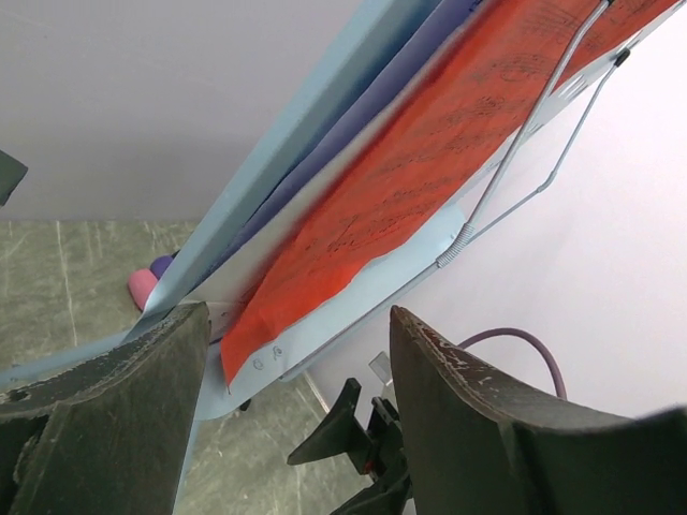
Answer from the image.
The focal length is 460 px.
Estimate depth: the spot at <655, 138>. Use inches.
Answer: Somewhere near 25.9in.
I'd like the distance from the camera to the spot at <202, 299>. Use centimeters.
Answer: Looks like 13.6cm.
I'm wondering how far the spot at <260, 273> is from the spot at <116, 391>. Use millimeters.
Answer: My estimate is 67mm.
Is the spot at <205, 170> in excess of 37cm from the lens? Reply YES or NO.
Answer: YES
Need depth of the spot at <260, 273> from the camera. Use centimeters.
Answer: Roughly 14.2cm.
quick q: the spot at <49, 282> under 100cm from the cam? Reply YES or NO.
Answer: YES
